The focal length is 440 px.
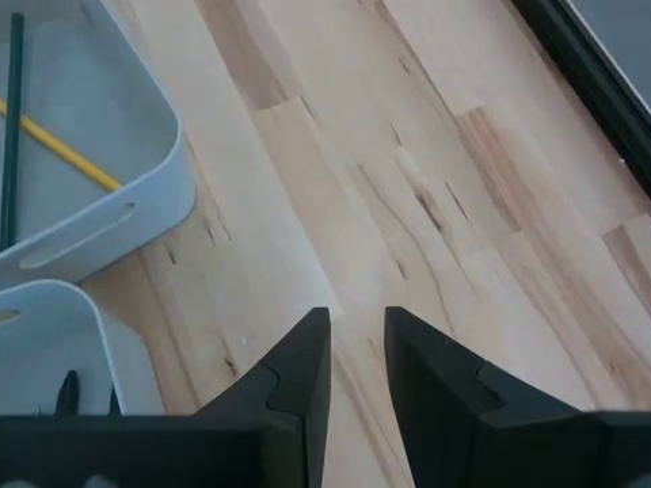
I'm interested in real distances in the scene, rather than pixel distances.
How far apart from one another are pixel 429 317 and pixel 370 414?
6.8cm

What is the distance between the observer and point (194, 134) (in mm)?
294

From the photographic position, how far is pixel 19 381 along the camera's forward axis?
239 millimetres

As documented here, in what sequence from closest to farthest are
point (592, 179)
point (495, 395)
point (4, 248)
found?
point (495, 395) < point (4, 248) < point (592, 179)

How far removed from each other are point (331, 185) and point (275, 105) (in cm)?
7.1

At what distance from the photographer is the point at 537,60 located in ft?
1.092

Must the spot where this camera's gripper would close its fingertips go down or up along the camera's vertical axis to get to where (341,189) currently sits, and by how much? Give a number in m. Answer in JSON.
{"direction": "up", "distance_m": 0.056}

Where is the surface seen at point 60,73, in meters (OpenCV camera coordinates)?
(-0.182, -0.117, 0.296)

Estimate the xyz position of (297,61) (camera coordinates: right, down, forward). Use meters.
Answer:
(-0.020, -0.131, 0.316)

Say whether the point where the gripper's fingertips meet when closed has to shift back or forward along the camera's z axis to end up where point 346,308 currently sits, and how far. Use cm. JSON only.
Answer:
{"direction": "forward", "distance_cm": 16.1}

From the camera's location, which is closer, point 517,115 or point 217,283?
point 217,283

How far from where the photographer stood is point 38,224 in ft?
0.869

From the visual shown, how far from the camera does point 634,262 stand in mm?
295

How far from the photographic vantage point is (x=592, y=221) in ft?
0.985

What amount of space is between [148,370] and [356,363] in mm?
118

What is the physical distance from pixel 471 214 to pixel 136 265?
21.7cm

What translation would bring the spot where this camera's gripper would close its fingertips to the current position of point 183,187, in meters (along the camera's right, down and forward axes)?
(-0.087, -0.051, 0.133)

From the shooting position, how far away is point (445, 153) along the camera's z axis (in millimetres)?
305

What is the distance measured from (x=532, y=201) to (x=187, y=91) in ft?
0.814

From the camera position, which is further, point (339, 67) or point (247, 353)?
point (339, 67)

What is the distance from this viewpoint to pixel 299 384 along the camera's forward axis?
0.224 feet

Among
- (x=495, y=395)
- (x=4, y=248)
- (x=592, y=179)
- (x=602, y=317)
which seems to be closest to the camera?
(x=495, y=395)

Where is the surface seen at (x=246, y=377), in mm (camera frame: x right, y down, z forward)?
(-13, 21, 70)

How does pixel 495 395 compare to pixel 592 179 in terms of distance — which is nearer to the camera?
pixel 495 395

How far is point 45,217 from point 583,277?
0.346 m

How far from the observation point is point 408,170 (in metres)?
0.300

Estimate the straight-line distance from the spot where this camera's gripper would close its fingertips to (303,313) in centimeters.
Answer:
16.1
